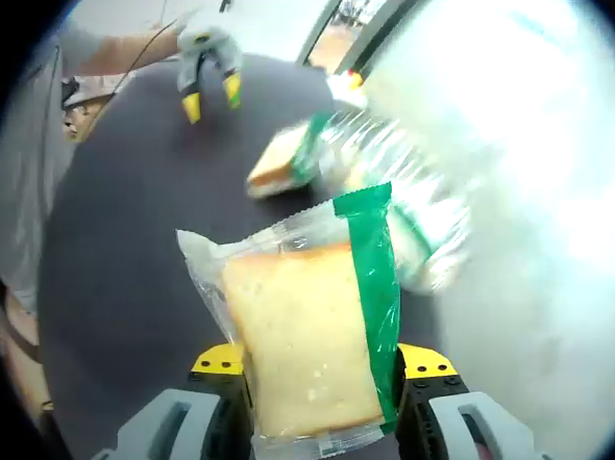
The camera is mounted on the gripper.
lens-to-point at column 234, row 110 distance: 0.362 metres
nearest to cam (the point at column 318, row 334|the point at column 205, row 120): the point at column 318, row 334
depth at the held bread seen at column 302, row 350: 0.080 metres
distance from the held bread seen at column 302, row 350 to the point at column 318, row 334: 0.009 metres
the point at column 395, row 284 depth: 0.086 metres
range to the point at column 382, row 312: 0.083 metres
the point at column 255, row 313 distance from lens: 0.088 metres
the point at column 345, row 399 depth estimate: 0.070 metres
